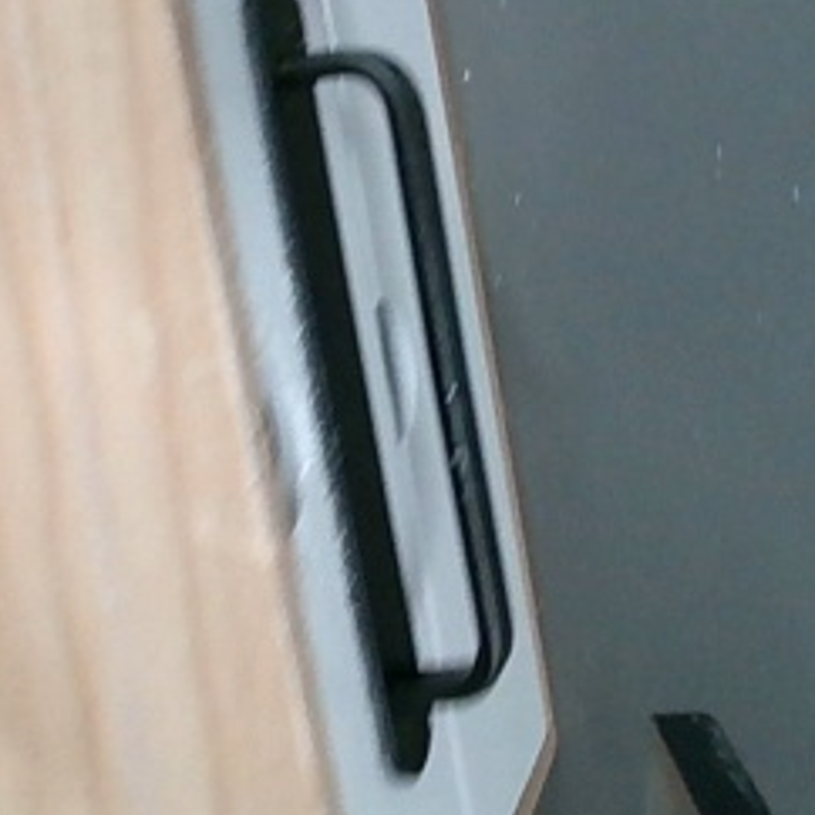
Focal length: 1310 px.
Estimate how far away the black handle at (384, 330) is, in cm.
32.5
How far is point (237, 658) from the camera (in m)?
0.289
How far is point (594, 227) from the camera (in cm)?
45.8
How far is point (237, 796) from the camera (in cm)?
29.6
